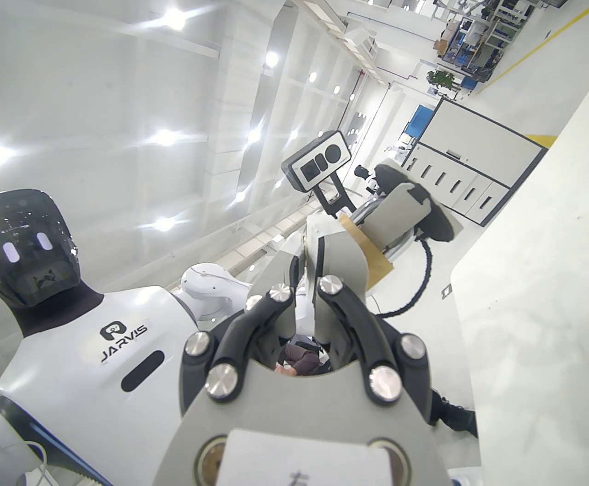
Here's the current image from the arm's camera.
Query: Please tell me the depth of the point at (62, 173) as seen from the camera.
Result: I'd say 220.9 centimeters.
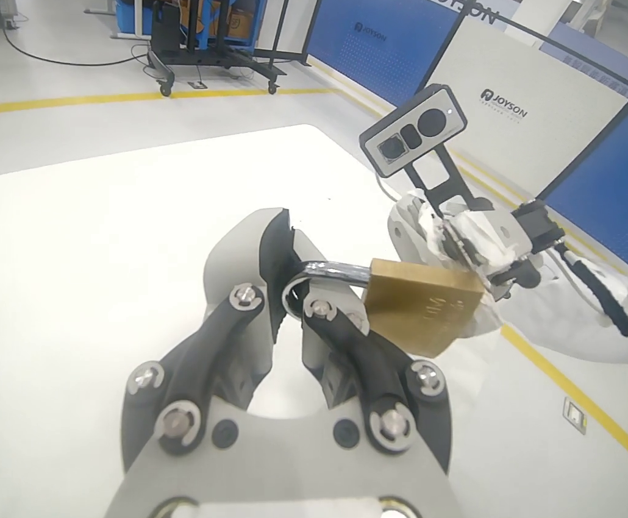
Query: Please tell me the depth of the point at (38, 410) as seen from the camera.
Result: I'd say 21.4 centimeters.
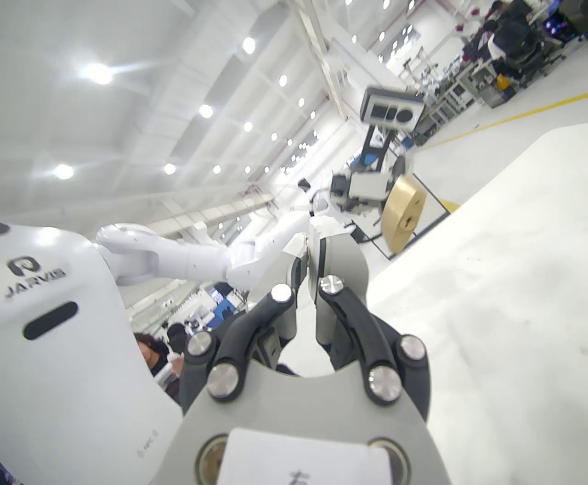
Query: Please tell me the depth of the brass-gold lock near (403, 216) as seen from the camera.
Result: I'd say 14.2 centimeters.
